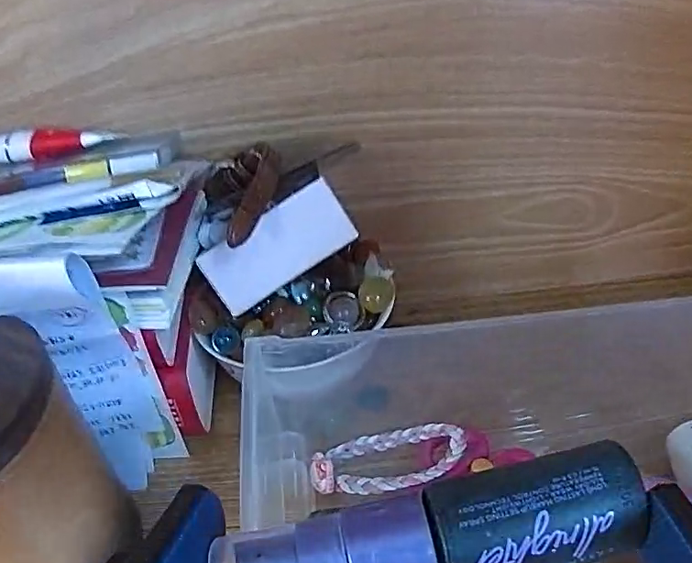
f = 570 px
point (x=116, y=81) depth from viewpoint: 27.7 centimeters
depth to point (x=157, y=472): 27.3 centimeters
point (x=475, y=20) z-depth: 27.6 centimeters
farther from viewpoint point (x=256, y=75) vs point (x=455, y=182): point (x=455, y=182)
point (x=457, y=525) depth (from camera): 9.4 centimeters
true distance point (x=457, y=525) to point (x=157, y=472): 22.3 centimeters
